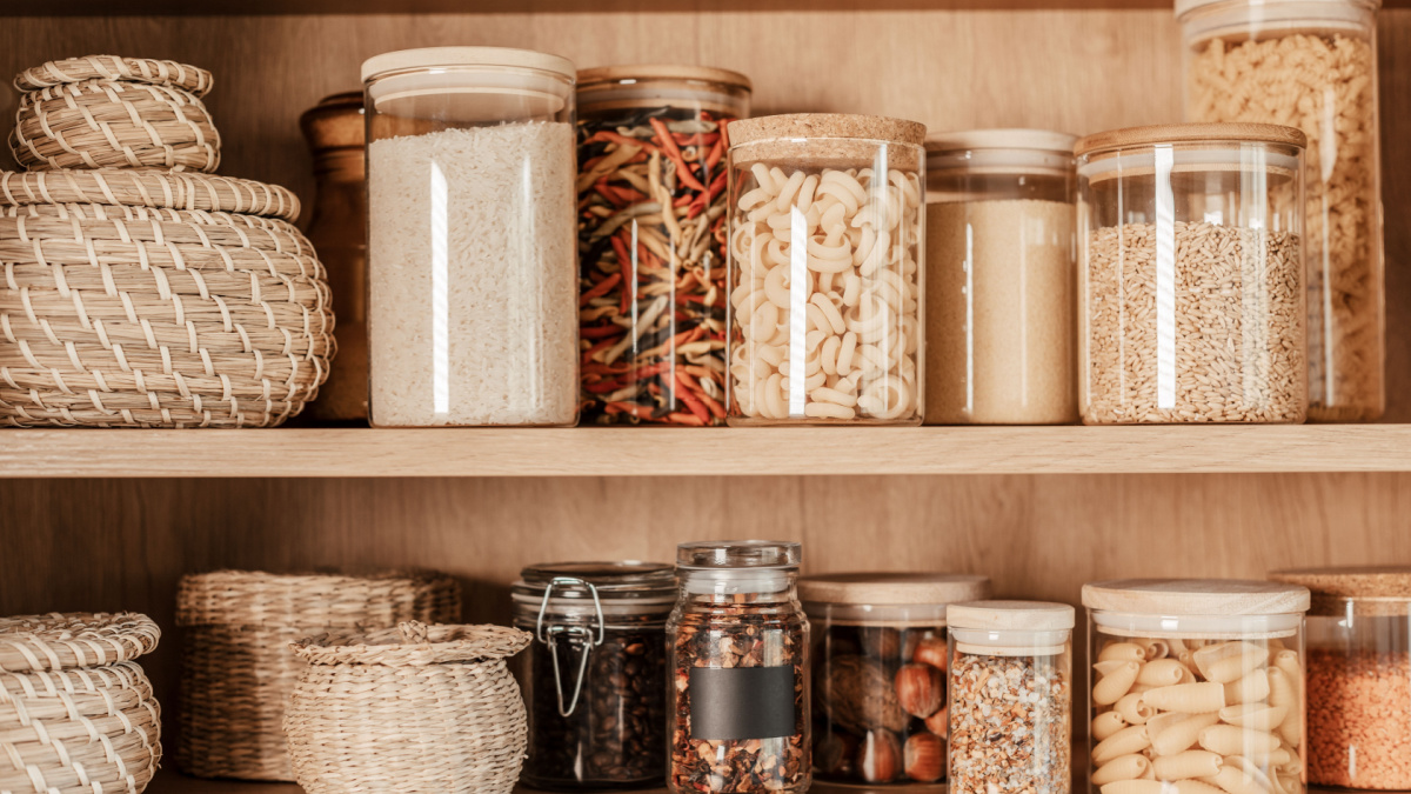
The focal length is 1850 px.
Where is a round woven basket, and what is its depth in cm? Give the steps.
Position in the image: (263, 659)
Opposite edges: (176, 749), (436, 574)
Size in the image = √((436 - 176)² + (749 - 574)²) = 313 px
Physical size ≈ 16.5 cm
Distance from the camera = focal length × physical size / size in the image = 1850 × 16.5 / 313 = 97.5 cm
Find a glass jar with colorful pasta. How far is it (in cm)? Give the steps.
Position in the image: (654, 240)
Opposite edges: (650, 421), (656, 65)
Size in the image = √((656 - 650)² + (421 - 65)²) = 356 px
Physical size ≈ 18.2 cm
Distance from the camera = focal length × physical size / size in the image = 1850 × 18.2 / 356 = 94.6 cm
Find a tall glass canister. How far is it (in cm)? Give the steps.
Position in the image: (470, 239)
Opposite edges: (467, 47), (475, 422)
Size in the image = √((475 - 467)² + (422 - 47)²) = 375 px
Physical size ≈ 18.0 cm
Distance from the camera = focal length × physical size / size in the image = 1850 × 18.0 / 375 = 88.8 cm
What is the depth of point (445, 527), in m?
1.08
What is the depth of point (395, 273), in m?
0.89
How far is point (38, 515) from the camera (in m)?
1.07
